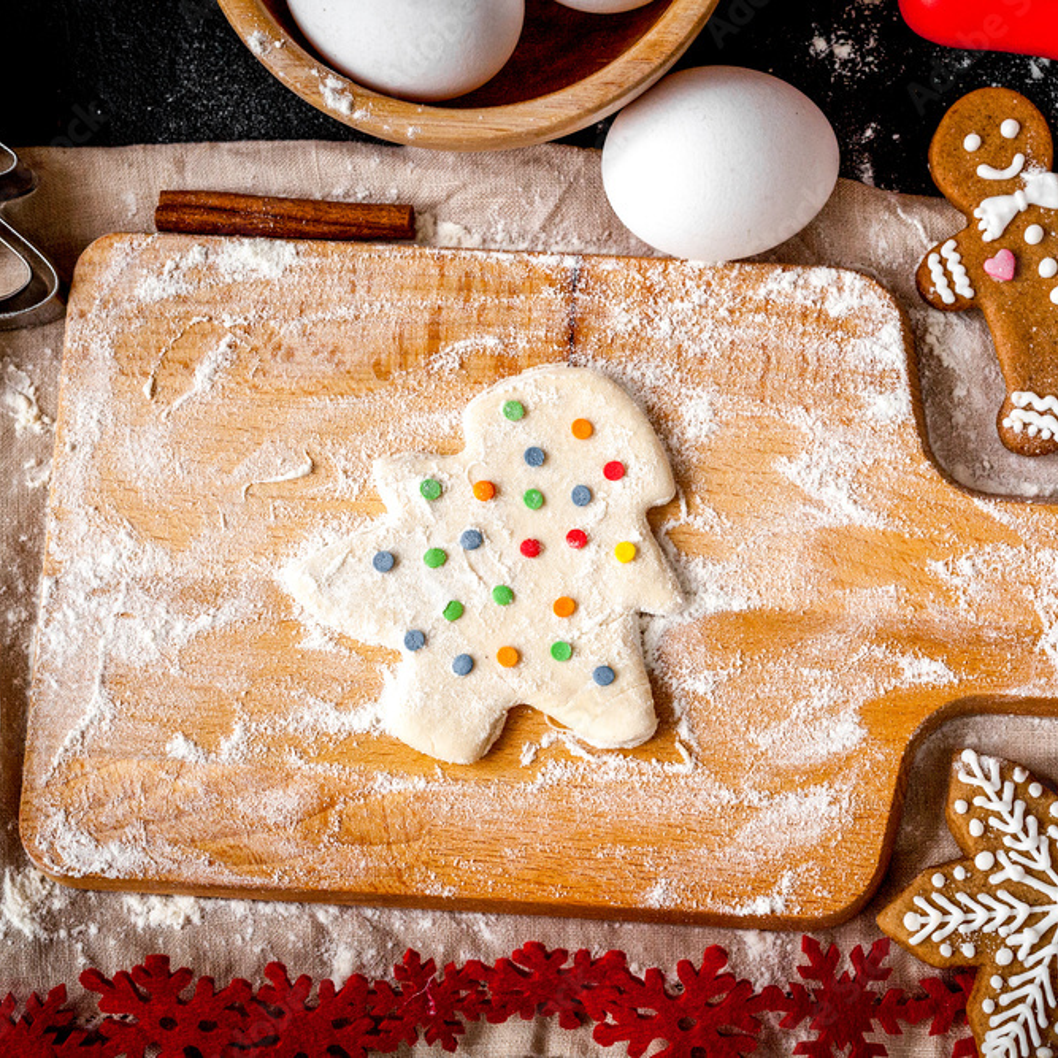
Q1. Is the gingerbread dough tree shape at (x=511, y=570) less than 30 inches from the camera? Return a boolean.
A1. True

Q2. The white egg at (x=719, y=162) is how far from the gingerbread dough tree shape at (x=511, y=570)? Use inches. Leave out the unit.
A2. 4.5

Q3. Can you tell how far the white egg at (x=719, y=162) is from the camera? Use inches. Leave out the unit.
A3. 14.1

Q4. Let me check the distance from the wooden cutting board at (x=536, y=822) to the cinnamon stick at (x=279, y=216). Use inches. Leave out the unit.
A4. 6.8

